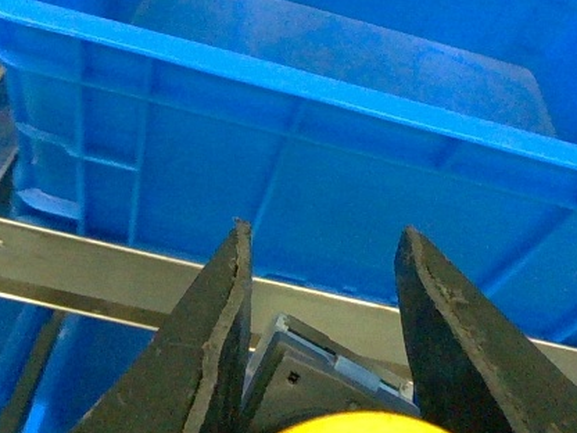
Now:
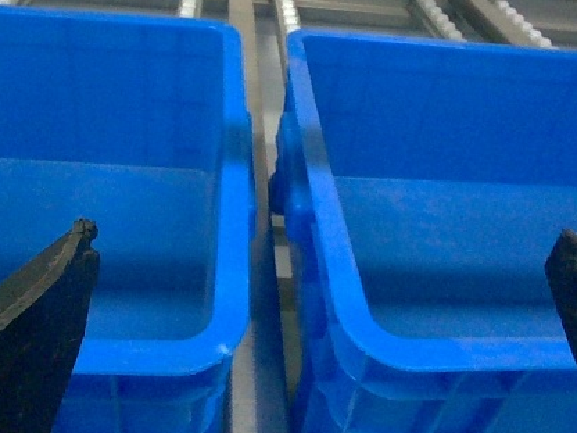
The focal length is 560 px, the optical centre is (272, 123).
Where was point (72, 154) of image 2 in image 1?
[401, 25]
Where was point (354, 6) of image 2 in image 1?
out of view
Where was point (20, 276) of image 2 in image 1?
on the gripper
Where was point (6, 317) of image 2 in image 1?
on the gripper
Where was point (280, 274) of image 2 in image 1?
out of view
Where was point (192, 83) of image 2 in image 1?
out of view
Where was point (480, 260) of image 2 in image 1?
out of view
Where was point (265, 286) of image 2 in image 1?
out of view
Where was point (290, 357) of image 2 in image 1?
out of view
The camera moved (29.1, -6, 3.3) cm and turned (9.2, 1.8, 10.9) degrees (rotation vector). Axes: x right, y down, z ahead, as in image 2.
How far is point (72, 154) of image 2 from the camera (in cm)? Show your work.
Same point in image 1: (401, 25)
Lens distortion: small
Without the rotation = (401, 25) rotated by (-9.2, -1.8, -10.9) degrees = (369, 95)
Shift in x = 369 - 72 = 297 px
Pixels from centre = 369 - 272 = 97 px
Depth = (focal length * move right - pixels from centre * move ahead) / shift = (560 * 29.1 - 97 * 3.3) / 297 = (16296 - 320.1) / 297 = 15975.9 / 297 = 53.8 cm
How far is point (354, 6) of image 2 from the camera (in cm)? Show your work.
Same point in image 1: out of view, so can't triangulate
Depth: about 110.9 cm
